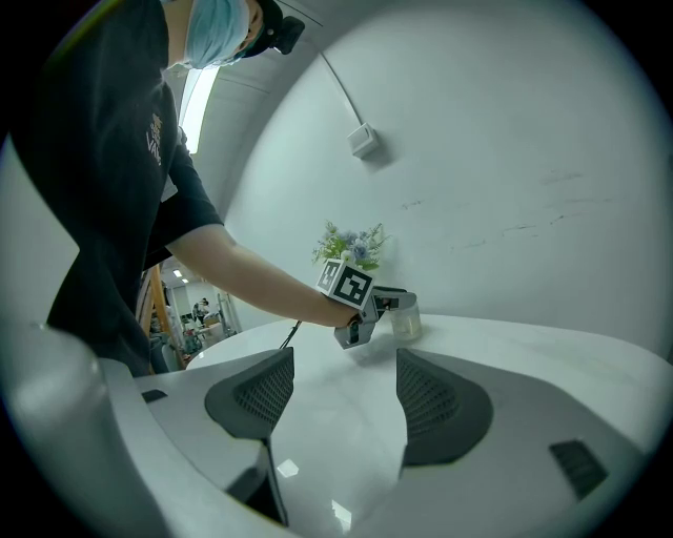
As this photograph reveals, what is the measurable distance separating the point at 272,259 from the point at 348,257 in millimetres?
901

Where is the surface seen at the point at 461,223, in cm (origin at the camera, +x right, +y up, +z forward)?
(30.9, 11.2, 33.5)

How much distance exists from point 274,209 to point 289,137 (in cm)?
46.8

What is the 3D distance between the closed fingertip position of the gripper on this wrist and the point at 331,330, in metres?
0.445

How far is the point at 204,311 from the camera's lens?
3.402 m

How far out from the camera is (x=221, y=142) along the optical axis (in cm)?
128.6

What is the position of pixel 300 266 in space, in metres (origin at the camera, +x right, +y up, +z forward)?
(-0.216, 0.007, 0.870)

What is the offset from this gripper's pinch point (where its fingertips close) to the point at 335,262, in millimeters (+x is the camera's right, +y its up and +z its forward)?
(2, 62, 167)

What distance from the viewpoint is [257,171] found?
45.09 inches

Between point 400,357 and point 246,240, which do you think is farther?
point 246,240

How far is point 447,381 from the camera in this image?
0.055 meters

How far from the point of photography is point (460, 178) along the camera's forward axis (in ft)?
1.022

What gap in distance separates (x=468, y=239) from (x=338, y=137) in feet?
1.988

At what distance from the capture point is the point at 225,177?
1.830 metres

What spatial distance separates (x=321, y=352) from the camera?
0.397 m

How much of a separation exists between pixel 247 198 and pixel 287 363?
1709mm

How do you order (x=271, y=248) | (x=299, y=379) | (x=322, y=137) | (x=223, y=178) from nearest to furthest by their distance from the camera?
(x=299, y=379)
(x=322, y=137)
(x=271, y=248)
(x=223, y=178)

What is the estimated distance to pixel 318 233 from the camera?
2.357ft

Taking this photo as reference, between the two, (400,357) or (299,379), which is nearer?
(400,357)

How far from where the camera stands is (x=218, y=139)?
4.031ft

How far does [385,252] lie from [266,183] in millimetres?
1046

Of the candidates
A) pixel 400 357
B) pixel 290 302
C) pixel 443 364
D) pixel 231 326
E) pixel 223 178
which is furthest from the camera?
pixel 231 326

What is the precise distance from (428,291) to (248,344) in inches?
26.94

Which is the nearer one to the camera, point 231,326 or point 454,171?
point 454,171

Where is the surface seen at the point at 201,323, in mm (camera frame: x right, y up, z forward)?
(-3706, -1502, 3356)

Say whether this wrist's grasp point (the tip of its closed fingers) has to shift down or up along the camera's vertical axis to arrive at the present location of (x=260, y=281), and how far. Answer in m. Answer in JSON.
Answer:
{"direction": "up", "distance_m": 0.032}

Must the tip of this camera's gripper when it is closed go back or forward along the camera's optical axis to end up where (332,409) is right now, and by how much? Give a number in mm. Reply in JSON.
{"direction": "forward", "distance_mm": 99}
